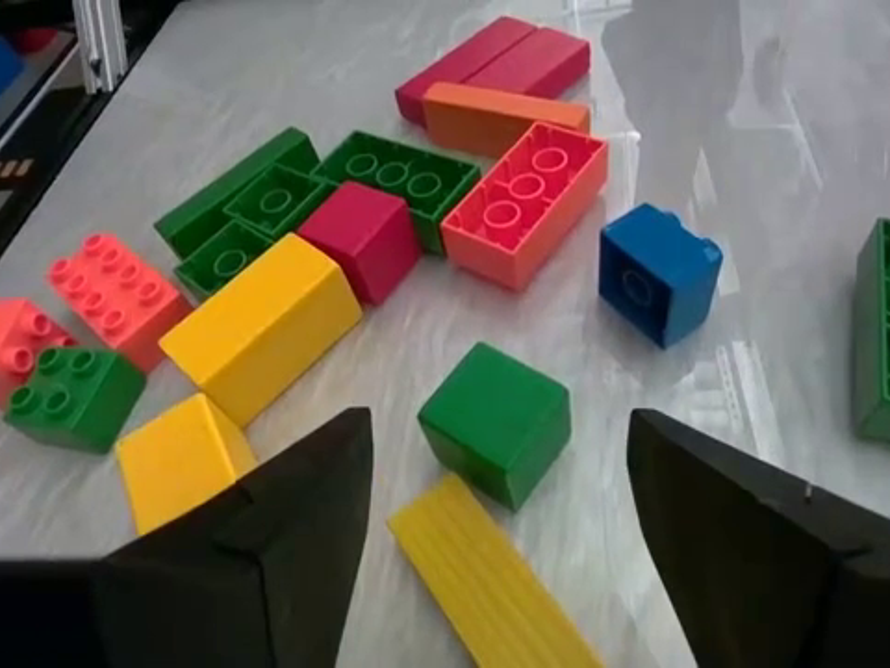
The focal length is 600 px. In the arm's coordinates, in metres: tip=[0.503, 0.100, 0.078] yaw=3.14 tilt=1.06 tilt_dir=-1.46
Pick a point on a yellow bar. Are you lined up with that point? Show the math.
Yellow bar: pixel (471, 555)
Where the gripper would land if it went straight down: (537, 568)
Error right in the picture ≈ -0.016 m
Error up in the picture ≈ 0.000 m
Picture right, in the arm's axes = (cos(yaw), sin(yaw)) = (cos(3.14), sin(3.14)) = (-1.000, 0.002)
Picture up, in the arm's axes = (-sin(yaw), cos(yaw)) = (-0.002, -1.000)
Move = error right × picture right + error up × picture up = -0.016 × (-1.000, 0.002) + 0.000 × (-0.002, -1.000) = (0.016, 0.000) m
Goal = tip + move = (0.503, 0.100) + (0.016, 0.000) = (0.519, 0.100) m
Distance to move = √(0.016² + 0.000²) = 0.016 m
Lined up (within 0.02 m)? 0.016 < 0.02, so yes
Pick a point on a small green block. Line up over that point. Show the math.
Small green block: pixel (495, 425)
Where the gripper would land if it went straight down: (537, 568)
Error right in the picture ≈ -0.006 m
Error up in the picture ≈ 0.028 m
Picture right, in the arm's axes = (cos(yaw), sin(yaw)) = (cos(3.14), sin(3.14)) = (-1.000, 0.002)
Picture up, in the arm's axes = (-sin(yaw), cos(yaw)) = (-0.002, -1.000)
Move = error right × picture right + error up × picture up = -0.006 × (-1.000, 0.002) + 0.028 × (-0.002, -1.000) = (0.006, -0.028) m
Goal = tip + move = (0.503, 0.100) + (0.006, -0.028) = (0.509, 0.072) m
Distance to move = √(0.006² + (-0.028)²) = 0.029 m
Already lined up (within 0.02 m)? 0.029 ≥ 0.02, so no
